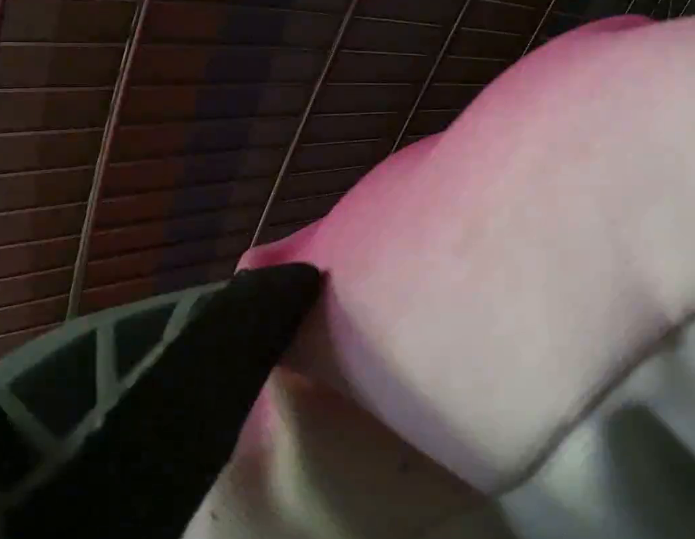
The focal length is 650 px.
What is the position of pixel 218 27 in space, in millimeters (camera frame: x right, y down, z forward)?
(-55, -95, 264)

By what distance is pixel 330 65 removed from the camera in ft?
1.035

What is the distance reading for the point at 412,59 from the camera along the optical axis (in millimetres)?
346

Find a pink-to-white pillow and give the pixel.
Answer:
[641, 199]

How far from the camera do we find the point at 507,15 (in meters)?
0.363

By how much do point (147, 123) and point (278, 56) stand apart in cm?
6.2

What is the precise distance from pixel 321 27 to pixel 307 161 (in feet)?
0.290

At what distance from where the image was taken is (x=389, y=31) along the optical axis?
12.60 inches

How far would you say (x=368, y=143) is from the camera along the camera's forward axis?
1.251 feet

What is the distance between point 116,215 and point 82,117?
0.060 m

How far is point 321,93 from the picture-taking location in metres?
0.328

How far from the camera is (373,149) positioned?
0.389m

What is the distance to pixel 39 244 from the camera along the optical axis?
0.299 m

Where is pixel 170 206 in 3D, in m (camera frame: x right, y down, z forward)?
(-0.085, -0.029, 0.330)

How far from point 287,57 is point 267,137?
4.7 centimetres
